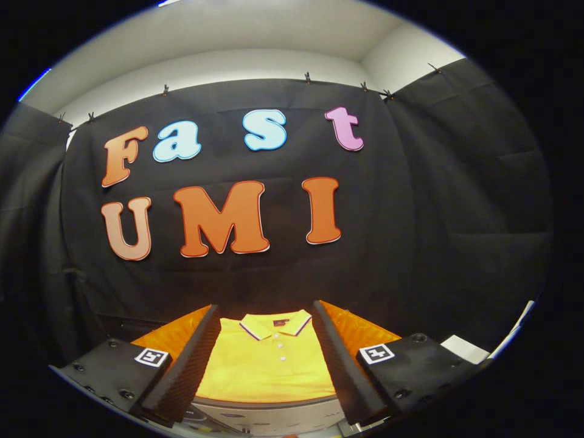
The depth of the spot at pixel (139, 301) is 0.66 meters.
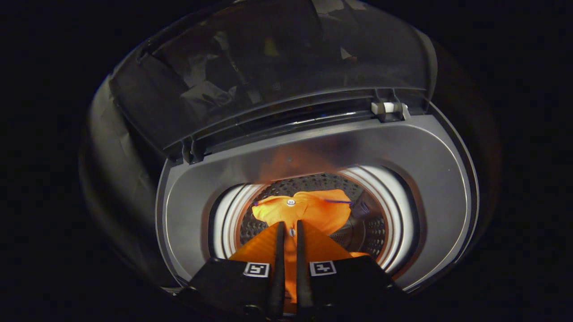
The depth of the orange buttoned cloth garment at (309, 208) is 0.14 meters.
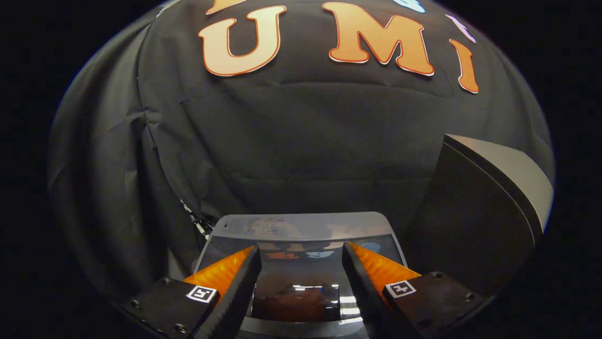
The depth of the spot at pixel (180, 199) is 0.60 meters.
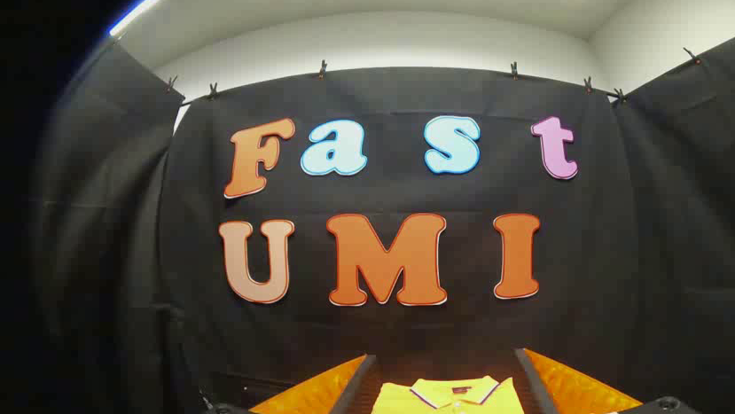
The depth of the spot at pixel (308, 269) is 0.93 meters.
